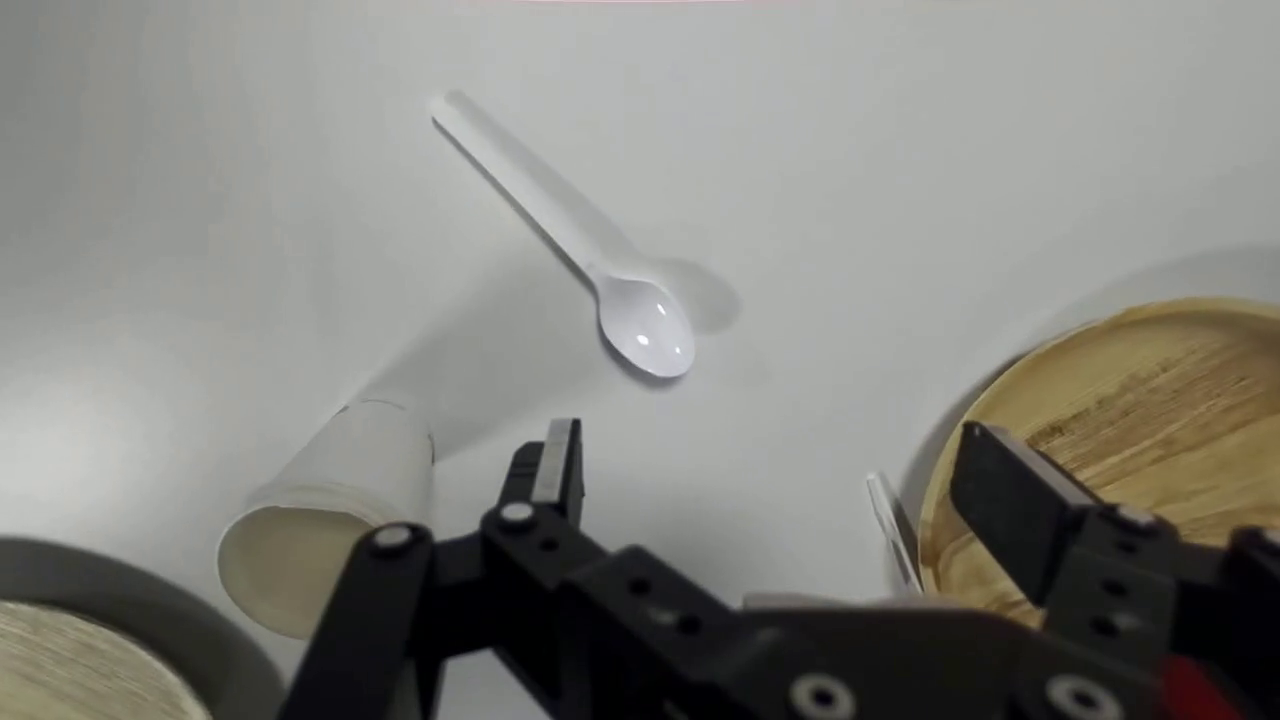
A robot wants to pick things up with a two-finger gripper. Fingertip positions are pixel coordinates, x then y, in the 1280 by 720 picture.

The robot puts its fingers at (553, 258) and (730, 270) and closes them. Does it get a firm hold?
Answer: No

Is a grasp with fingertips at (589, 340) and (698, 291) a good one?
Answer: Yes

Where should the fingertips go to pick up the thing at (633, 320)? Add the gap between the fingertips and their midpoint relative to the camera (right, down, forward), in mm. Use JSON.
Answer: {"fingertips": [[583, 328], [692, 279]], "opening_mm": 59, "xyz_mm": [4, -27, 337]}

